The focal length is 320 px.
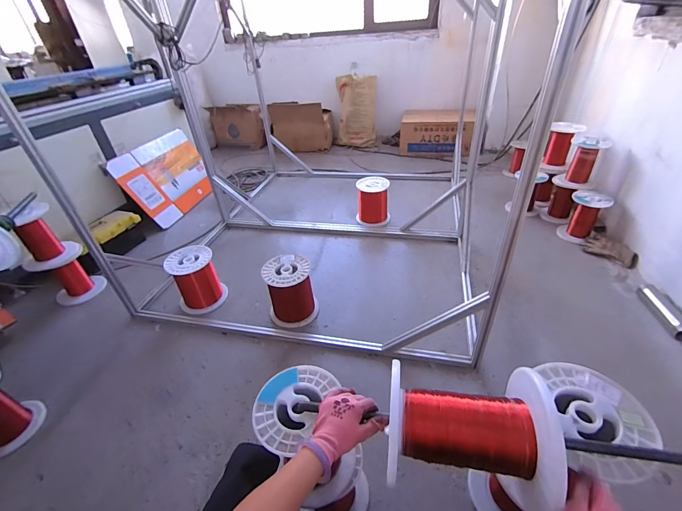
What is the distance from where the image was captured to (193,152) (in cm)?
240.7

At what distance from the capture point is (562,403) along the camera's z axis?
0.574m

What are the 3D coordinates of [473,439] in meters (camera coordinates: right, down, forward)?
(0.204, 0.285, 0.497)

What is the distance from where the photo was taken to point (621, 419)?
21.30 inches

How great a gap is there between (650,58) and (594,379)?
162.8 cm

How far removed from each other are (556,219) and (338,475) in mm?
1718

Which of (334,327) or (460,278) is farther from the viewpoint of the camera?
(460,278)

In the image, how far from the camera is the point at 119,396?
110.9cm

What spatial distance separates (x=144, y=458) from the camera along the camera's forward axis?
38.05 inches

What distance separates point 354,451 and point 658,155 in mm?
1654

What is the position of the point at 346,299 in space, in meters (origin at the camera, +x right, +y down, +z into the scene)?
(0.025, 0.199, 1.446)

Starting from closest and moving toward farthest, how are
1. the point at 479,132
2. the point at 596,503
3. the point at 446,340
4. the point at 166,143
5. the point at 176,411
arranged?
the point at 596,503, the point at 176,411, the point at 446,340, the point at 479,132, the point at 166,143

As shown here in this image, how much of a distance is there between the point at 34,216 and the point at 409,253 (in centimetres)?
166.2

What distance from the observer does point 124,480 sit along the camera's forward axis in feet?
3.041

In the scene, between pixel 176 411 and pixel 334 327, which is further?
pixel 334 327

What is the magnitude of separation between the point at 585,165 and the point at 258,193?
6.253 ft

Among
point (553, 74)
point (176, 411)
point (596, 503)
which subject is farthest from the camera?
point (176, 411)

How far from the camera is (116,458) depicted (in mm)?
969

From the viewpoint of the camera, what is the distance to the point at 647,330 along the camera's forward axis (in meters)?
1.133

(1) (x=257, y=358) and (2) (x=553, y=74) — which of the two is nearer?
(2) (x=553, y=74)

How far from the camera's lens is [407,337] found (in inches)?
43.53

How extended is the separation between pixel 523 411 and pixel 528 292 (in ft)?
3.570

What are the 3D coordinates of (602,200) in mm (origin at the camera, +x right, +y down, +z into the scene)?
(1220, -259, 1505)
